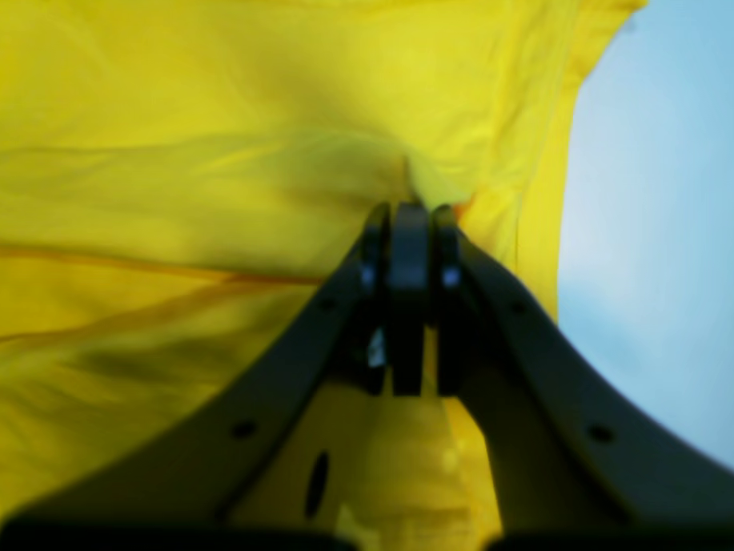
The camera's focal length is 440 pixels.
Query: Less than 9.9 cm between the lens and the surface at [196, 285]?
Result: nope
Query: Find out if the surface at [729, 348] is farther than 10 cm from the camera
Result: yep
Query: How far is it from the surface at [196, 285] over to the surface at [130, 124]? [cm]
Result: My estimate is 5.8 cm.
